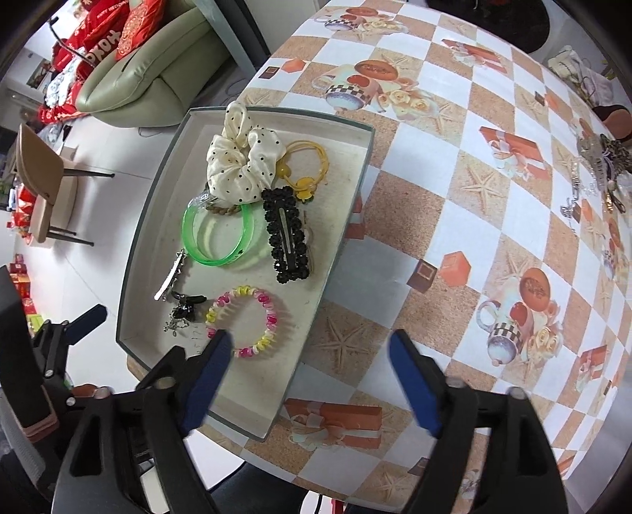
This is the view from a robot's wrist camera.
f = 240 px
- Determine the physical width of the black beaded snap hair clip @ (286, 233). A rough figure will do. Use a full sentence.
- From the image, the width of the black beaded snap hair clip @ (286, 233) is estimated at 3 cm.
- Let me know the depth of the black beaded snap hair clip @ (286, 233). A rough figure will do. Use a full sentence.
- The black beaded snap hair clip @ (286, 233) lies at roughly 20 cm from the camera.
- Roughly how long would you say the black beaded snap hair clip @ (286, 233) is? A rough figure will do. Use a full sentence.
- Judging from the image, the black beaded snap hair clip @ (286, 233) is about 8 cm long.
